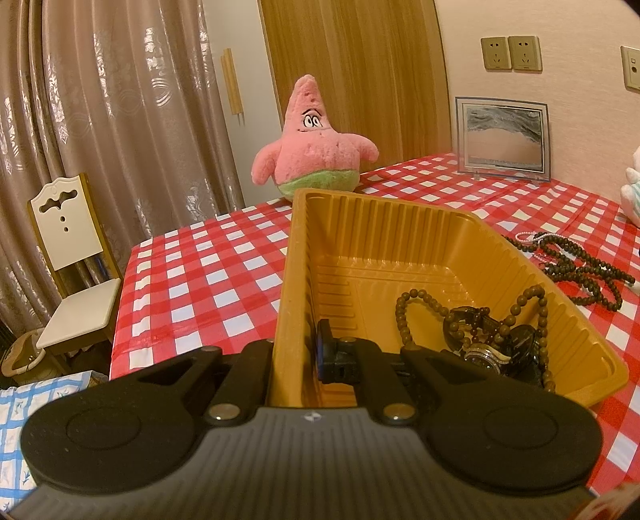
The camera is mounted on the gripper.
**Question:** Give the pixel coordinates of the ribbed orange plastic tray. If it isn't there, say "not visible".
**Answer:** column 401, row 224

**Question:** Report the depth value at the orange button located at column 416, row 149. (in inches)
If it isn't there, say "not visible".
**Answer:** not visible

